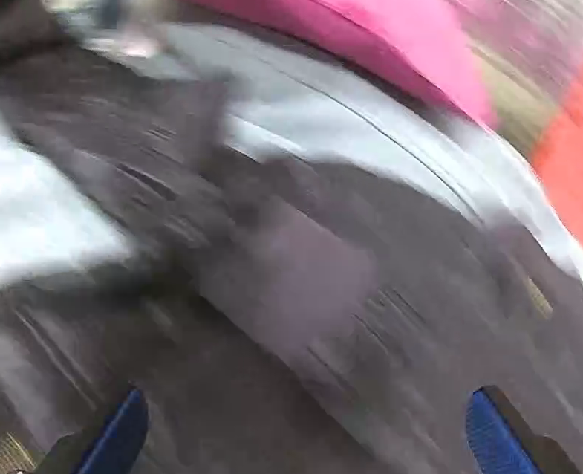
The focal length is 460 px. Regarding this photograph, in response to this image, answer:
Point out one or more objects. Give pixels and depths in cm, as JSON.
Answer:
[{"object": "dark grey quilted jacket", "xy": [295, 406], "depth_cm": 22.0}]

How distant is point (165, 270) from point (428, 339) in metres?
0.17

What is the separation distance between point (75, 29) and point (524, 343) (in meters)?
0.55

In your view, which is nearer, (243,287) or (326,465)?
(326,465)

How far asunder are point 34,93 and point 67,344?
0.27 meters

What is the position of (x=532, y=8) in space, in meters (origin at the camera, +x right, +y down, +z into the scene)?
(0.448, -0.437, 0.695)

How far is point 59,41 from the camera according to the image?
0.43m

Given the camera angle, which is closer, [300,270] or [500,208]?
[300,270]

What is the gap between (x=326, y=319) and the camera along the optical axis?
0.889 feet

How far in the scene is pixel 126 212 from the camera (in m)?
0.28

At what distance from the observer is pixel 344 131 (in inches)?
17.62

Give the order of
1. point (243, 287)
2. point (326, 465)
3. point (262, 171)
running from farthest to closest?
point (262, 171)
point (243, 287)
point (326, 465)

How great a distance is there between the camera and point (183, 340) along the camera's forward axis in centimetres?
22.6

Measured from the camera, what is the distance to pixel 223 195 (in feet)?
0.98

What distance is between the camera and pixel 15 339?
18.9cm

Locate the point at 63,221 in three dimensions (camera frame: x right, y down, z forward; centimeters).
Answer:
(-14.7, -1.2, 27.0)

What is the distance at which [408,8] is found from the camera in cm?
39.8

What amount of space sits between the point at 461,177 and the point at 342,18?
0.655ft
